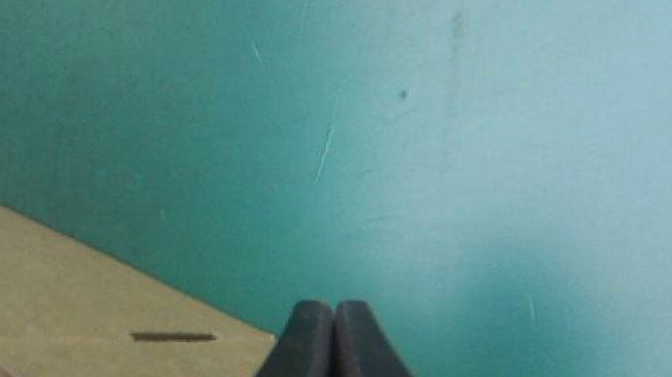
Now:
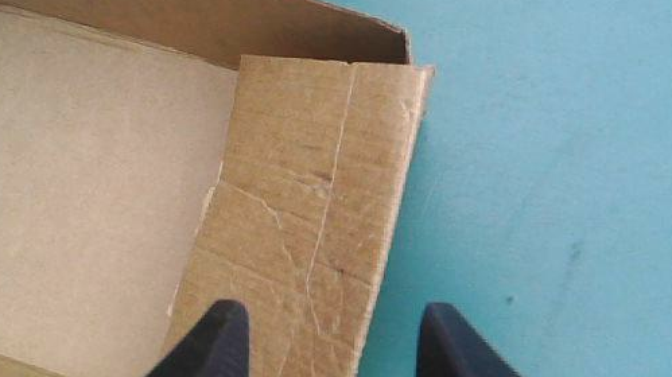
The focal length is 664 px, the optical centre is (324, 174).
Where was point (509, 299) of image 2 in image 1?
[403, 94]
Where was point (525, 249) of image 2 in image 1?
[407, 39]
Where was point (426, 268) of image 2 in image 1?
[316, 91]
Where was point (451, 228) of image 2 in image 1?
[331, 43]
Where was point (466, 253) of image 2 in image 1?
[351, 63]
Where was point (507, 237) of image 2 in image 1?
[386, 34]
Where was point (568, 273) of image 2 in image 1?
[456, 48]
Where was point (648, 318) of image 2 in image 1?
[548, 65]
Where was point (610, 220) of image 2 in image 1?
out of view
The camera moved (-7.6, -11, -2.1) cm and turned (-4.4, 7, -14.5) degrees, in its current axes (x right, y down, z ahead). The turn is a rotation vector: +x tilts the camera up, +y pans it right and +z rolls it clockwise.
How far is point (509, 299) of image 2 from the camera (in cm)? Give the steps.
Match in image 1: (403, 94)
Lens distortion: small
Corrected for the turn = (403, 94) rotated by (4.4, -7, 14.5) degrees = (347, 55)
Parallax in y = 55 - 299 = -244 px
Pixels from centre = 55 - 174 = -119 px
Depth = (focal length × move down - pixels from centre × move ahead) / parallax = (664 × (-11) - (-119) × (-2.1)) / (-244) = (-7304 - 249.9) / (-244) = -7553.9 / (-244) = 31.0 cm
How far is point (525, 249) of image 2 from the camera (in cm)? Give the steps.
Match in image 1: (407, 39)
Lens distortion: small
Corrected for the turn = (407, 39) rotated by (4.4, -7, 14.5) degrees = (365, 2)
Parallax in y = 2 - 249 = -247 px
Pixels from centre = 2 - 174 = -172 px
Depth = (focal length × move down - pixels from centre × move ahead) / parallax = (664 × (-11) - (-172) × (-2.1)) / (-247) = (-7304 - 361.2) / (-247) = -7665.2 / (-247) = 31.0 cm
